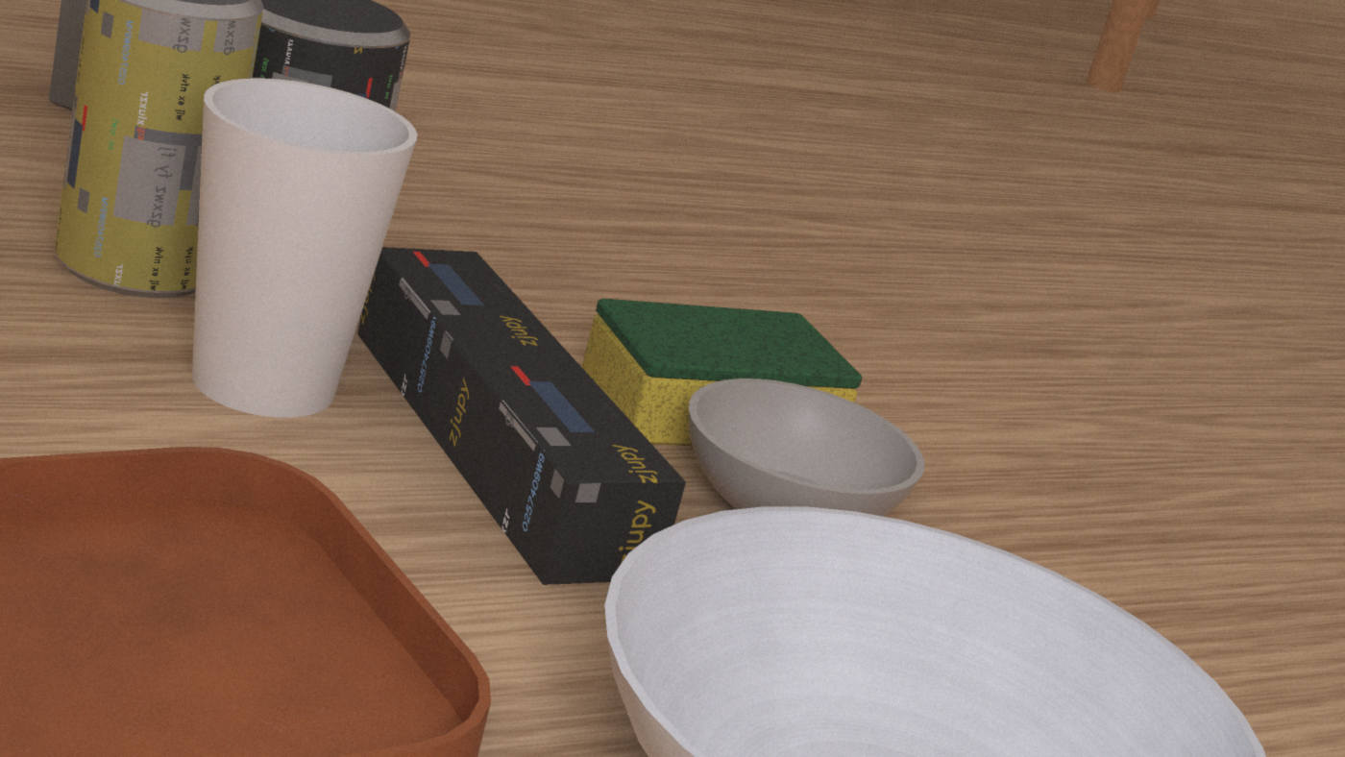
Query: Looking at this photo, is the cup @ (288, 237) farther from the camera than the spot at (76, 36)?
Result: No.
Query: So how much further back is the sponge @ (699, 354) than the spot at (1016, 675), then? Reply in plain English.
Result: The gap is 154 mm.
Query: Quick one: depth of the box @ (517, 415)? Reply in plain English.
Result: It's 700 mm away.
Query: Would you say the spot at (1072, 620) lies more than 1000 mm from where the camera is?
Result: No.
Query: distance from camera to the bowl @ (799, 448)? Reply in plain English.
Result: About 803 mm.
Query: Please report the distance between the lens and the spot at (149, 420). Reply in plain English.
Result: Its depth is about 718 mm.
